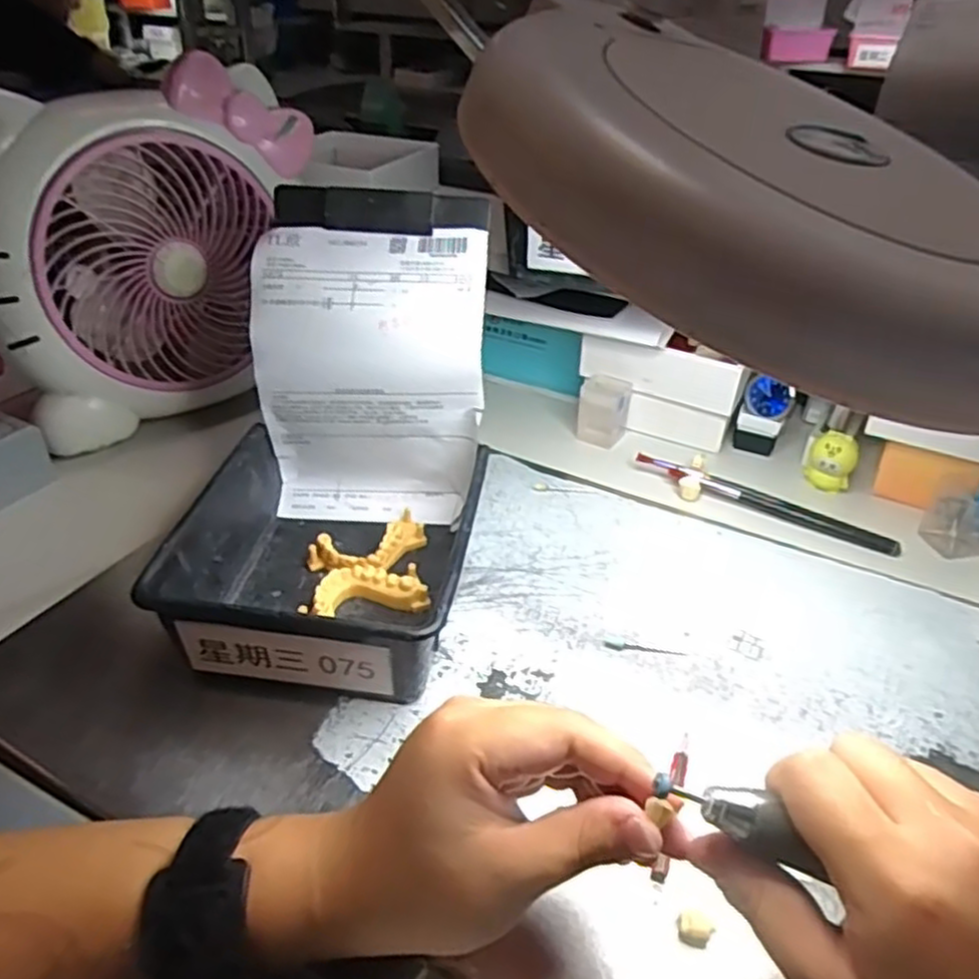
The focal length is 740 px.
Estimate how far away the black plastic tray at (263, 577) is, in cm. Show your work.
Edges: (139, 575), (446, 624)
True size ≈ 18.9 cm
Size in the image = sqrt((446 - 139)^2 + (624 - 575)^2) = 311 px
Distance = focal length * true size / size in the image = 740 * 18.9 / 311 = 45.0 cm
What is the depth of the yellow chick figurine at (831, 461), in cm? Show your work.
Edges: (831, 429), (831, 492)
True size ≈ 4.9 cm
Size in the image = 492 - 429 = 63 px
Distance = focal length * true size / size in the image = 740 * 4.9 / 63 = 57.6 cm
